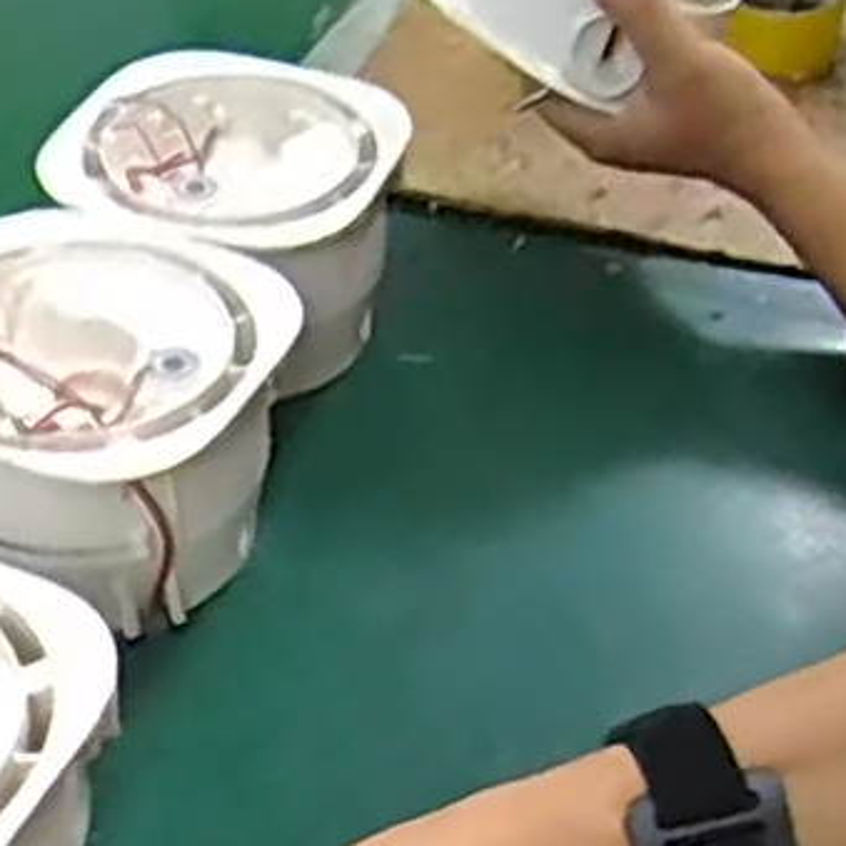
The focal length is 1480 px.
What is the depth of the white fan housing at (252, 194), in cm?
66.7
